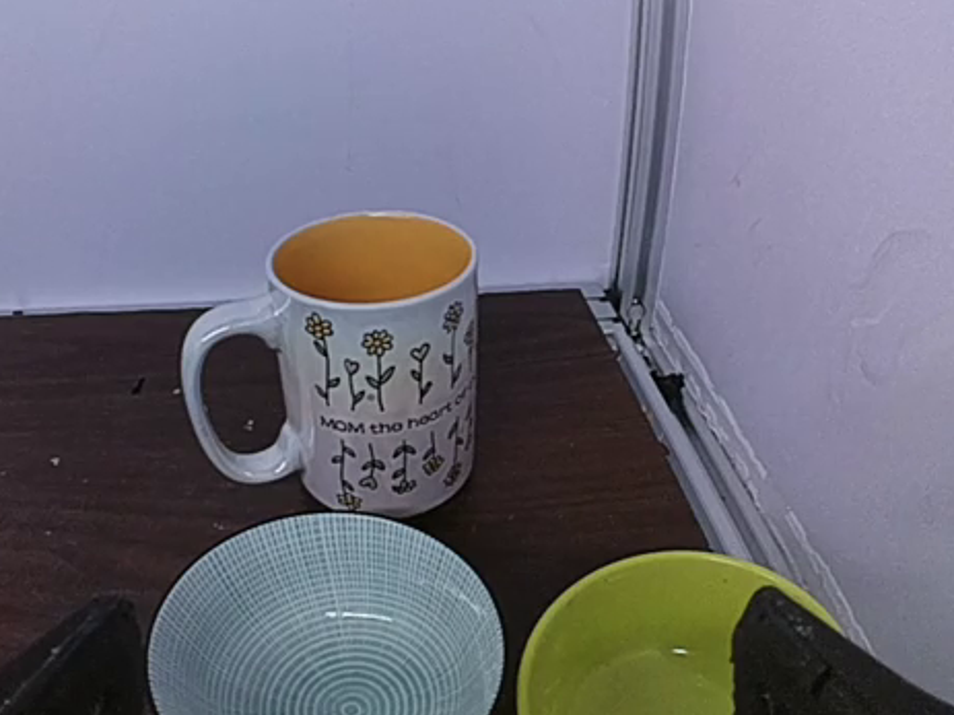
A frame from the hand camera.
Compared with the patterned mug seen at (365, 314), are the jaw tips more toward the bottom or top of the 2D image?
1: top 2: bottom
2: bottom
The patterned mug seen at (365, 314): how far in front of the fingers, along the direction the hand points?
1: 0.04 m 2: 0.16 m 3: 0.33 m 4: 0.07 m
2: 0.16 m
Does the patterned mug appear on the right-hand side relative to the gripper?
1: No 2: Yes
1: No
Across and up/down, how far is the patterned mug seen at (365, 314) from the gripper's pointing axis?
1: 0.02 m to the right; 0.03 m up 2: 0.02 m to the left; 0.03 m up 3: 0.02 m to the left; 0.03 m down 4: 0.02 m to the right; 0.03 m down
3: 0.02 m to the left; 0.03 m down
